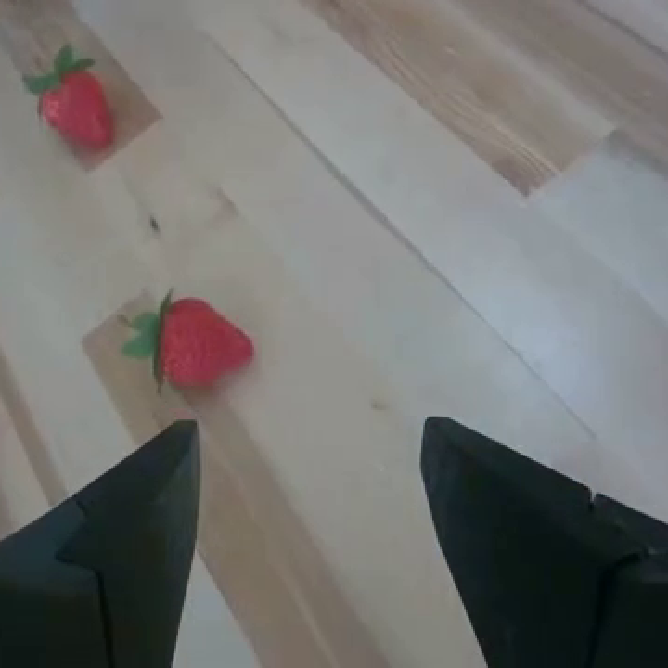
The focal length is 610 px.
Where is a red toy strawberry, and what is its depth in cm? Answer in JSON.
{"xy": [75, 110], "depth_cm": 28.1}
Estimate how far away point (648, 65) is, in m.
0.231
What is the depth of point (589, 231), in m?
0.217
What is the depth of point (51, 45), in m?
0.332
